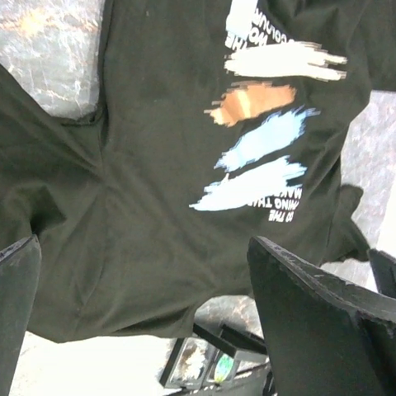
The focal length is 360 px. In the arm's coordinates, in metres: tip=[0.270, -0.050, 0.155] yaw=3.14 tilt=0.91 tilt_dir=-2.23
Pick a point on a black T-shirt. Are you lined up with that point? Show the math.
Black T-shirt: at (122, 166)
Going straight down, the gripper lands at: (31, 196)
Error right in the image ~ 0.087 m
Error up in the image ~ 0.013 m
Image right, in the arm's axes = (cos(yaw), sin(yaw)) = (cos(3.14), sin(3.14)) = (-1.000, 0.002)
Image up, in the arm's axes = (-sin(yaw), cos(yaw)) = (-0.002, -1.000)
Move = error right * image right + error up * image up = 0.087 * (-1.000, 0.002) + 0.013 * (-0.002, -1.000) = (-0.087, -0.013) m
Goal = tip + move = (0.270, -0.050) + (-0.087, -0.013) = (0.183, -0.063) m
Distance to move = sqrt((-0.087)**2 + (-0.013)**2) = 0.088 m
Lined up (within 0.02 m)? 0.088 >= 0.02, so no
